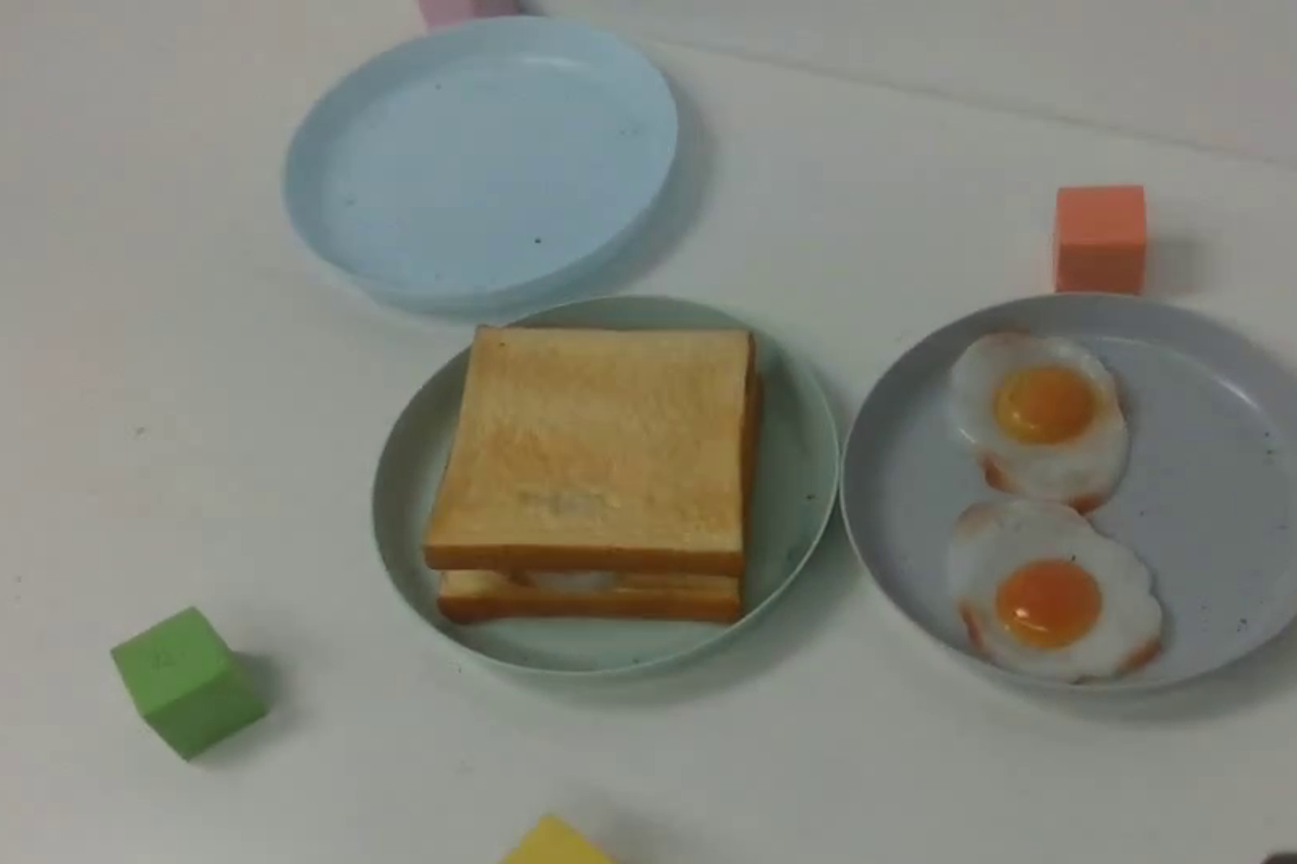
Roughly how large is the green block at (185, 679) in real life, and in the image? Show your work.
True span ≈ 4.8 cm
Edges: (154, 626), (220, 739)
Span in the image = √((220 - 154)² + (739 - 626)²) = 131 px
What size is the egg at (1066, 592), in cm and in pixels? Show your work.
True span ≈ 7.7 cm
Edges: (948, 580), (1158, 602)
Span in the image = √((1158 - 948)² + (602 - 580)²) = 211 px
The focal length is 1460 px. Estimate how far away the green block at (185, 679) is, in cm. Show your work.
Distance = focal length × true span / span in the image = 1460 × 4.8 / 131 = 53.5 cm
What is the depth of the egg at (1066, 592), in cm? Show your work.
Distance = focal length × true span / span in the image = 1460 × 7.7 / 211 = 53.3 cm
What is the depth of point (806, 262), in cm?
65.7
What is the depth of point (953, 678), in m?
0.541
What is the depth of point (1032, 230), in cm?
65.5
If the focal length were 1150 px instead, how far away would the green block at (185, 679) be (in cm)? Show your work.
Distance = focal length × true span / span in the image = 1150 × 4.8 / 131 = 42.1 cm
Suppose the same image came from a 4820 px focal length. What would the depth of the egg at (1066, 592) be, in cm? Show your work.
Distance = focal length × true span / span in the image = 4820 × 7.7 / 211 = 175.9 cm
